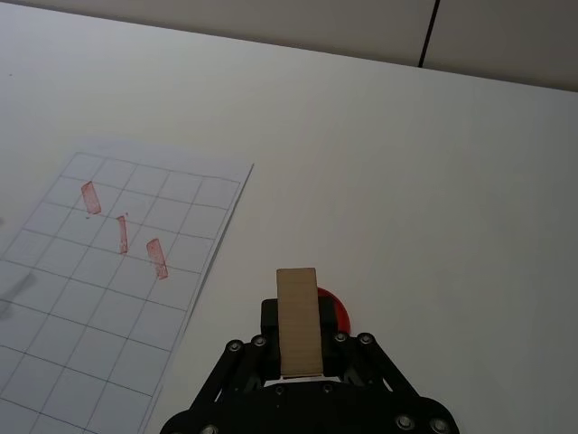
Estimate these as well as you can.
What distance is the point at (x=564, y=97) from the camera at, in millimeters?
355 millimeters
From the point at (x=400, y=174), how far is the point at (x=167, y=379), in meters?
0.268 meters
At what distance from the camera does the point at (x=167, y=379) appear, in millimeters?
272 millimeters
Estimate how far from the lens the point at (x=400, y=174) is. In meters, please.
0.338 meters
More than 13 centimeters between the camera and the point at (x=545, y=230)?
Yes
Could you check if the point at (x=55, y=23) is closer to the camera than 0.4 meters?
No
